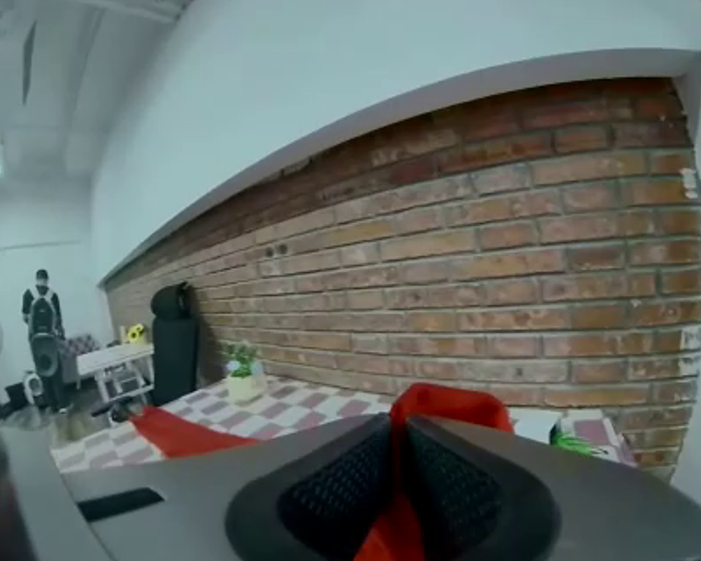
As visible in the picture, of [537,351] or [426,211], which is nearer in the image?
[537,351]

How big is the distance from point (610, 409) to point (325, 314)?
762mm

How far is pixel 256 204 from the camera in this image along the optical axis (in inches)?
35.83

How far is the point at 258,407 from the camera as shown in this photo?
0.731m

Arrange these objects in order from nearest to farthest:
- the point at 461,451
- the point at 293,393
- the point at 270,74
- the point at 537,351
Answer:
1. the point at 461,451
2. the point at 537,351
3. the point at 270,74
4. the point at 293,393

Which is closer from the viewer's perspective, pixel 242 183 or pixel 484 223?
pixel 484 223

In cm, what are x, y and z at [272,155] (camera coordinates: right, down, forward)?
(-20.7, -31.8, 64.9)

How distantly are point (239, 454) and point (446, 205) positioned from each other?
1.866ft

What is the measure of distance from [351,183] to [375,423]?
0.655m

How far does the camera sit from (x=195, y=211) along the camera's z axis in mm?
1018

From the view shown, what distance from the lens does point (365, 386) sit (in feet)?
2.374

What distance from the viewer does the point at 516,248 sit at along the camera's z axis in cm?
46.3

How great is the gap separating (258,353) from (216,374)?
1.491ft

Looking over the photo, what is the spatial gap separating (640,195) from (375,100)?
54.8 centimetres

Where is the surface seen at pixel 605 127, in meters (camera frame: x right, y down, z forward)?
(0.473, -0.308, 0.322)

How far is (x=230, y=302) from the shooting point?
1.081m

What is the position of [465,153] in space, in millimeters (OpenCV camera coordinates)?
(237, -277, 499)

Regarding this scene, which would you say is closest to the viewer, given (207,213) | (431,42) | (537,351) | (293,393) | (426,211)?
(431,42)

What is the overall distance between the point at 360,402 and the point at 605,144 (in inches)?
32.54

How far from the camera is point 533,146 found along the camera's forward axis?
1.358 feet

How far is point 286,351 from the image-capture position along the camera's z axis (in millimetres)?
903

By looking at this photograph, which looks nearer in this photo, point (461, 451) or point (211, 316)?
point (461, 451)

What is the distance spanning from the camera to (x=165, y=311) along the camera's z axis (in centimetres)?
124.1
